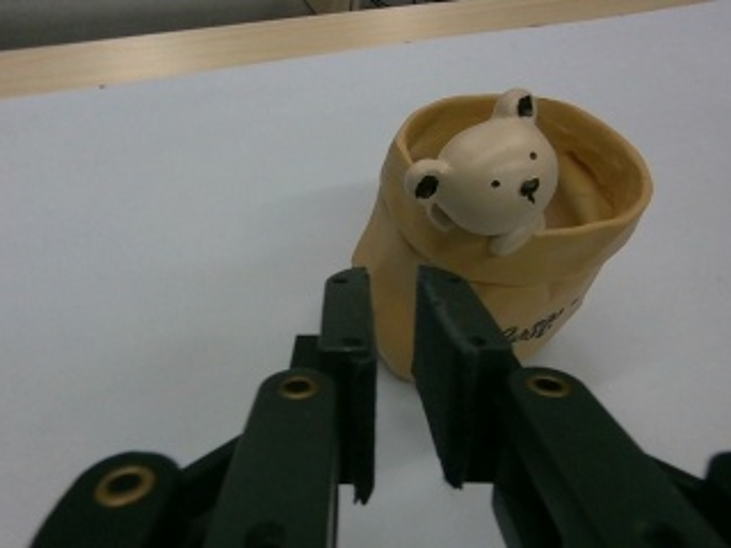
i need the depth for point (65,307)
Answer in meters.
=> 0.188 meters
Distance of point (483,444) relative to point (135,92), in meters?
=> 0.285 meters
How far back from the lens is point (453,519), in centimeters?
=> 15.6 centimeters
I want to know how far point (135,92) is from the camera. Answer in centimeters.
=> 28.1 centimeters
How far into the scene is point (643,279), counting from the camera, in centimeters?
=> 22.9 centimeters
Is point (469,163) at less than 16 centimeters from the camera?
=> yep
